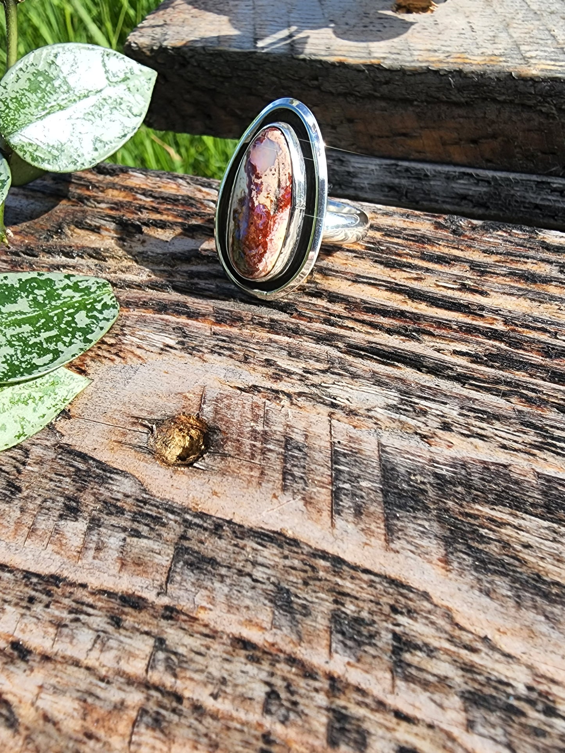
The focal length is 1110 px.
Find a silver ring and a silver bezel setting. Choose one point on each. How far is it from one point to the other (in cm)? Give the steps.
Silver ring: at (278, 204), depth ≈ 17.2 cm
Silver bezel setting: at (303, 195), depth ≈ 17.2 cm
Gap across the image ≈ 0.4 cm
Depth gap = 17.2 − 17.2 = 0.0 cm
Total distance = √(gap across the image² + depth gap²) = √(0.4² + 0.0²) = 0.4 cm
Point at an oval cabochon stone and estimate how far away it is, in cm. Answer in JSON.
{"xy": [260, 206], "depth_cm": 17.2}
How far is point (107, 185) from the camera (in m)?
0.185
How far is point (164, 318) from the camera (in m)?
0.161
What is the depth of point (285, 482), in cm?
13.8
